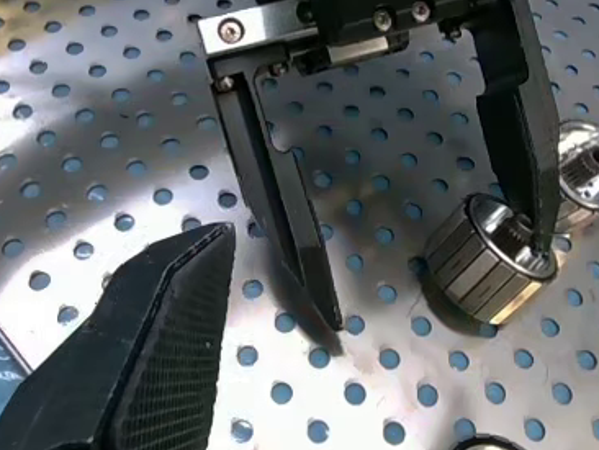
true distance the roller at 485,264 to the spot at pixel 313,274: 52 millimetres
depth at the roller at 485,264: 182 millimetres
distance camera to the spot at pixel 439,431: 182 millimetres
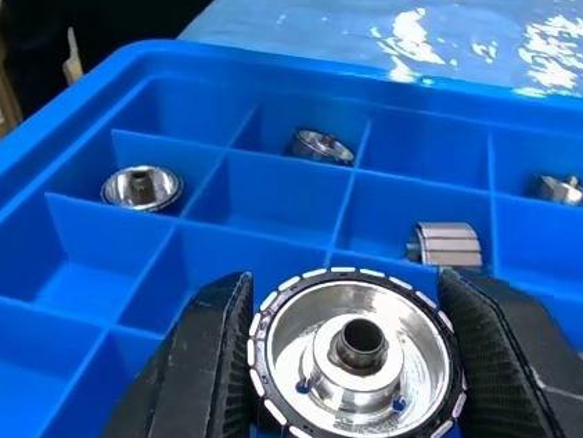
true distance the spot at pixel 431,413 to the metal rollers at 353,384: 12 millimetres
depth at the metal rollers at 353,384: 76 millimetres
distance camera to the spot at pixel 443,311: 98 millimetres
